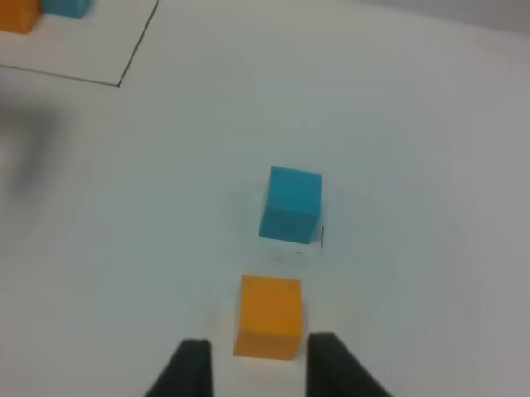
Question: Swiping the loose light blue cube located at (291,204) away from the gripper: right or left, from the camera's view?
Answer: right

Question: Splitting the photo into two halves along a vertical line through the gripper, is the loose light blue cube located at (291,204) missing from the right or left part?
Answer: left

